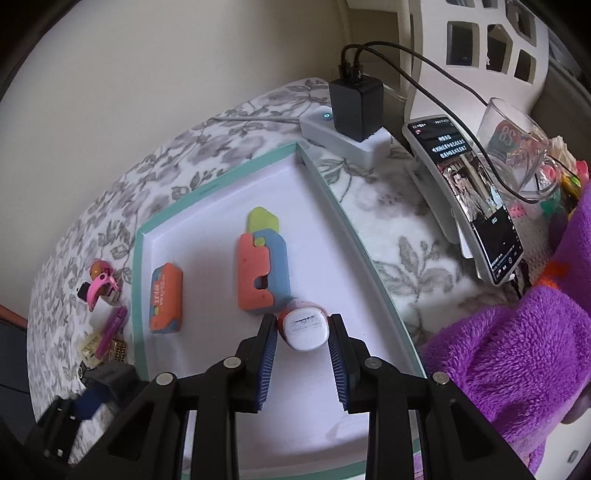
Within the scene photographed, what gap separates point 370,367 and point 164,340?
0.682 feet

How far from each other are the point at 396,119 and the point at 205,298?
14.48 inches

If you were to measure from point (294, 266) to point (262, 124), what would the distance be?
0.251m

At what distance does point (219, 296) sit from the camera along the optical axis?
0.647ft

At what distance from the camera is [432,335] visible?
0.487ft

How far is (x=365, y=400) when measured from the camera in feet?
0.209

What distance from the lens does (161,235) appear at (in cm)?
25.4

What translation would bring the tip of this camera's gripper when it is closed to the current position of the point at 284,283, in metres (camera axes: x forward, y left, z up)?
(0.043, 0.013, 0.019)

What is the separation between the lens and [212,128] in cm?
34.5

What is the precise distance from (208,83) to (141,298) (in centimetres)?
40.9

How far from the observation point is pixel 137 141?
35.0 cm

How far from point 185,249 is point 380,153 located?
24.0 centimetres

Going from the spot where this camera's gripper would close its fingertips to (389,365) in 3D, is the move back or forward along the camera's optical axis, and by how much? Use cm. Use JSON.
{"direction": "back", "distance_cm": 5.5}

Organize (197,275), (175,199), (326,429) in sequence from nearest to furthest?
1. (326,429)
2. (197,275)
3. (175,199)

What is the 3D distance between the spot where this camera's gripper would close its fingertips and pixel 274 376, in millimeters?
63

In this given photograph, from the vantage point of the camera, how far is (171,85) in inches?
11.53

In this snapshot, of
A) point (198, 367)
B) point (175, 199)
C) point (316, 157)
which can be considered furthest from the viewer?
point (175, 199)

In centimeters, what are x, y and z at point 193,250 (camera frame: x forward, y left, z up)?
(22.8, 11.5, 1.0)

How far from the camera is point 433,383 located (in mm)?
62

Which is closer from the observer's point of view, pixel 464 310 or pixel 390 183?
pixel 464 310

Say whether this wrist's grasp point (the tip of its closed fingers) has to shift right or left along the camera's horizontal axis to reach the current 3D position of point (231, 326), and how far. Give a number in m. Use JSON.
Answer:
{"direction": "left", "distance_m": 0.060}

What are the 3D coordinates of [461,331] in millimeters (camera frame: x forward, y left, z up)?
(106, -97, -42)

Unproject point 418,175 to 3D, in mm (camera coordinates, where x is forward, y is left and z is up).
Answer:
(205, -125, 89)

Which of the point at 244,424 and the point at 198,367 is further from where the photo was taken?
the point at 198,367

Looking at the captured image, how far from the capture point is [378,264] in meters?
0.182

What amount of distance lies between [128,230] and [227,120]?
0.258m

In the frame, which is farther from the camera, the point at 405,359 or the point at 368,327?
the point at 368,327
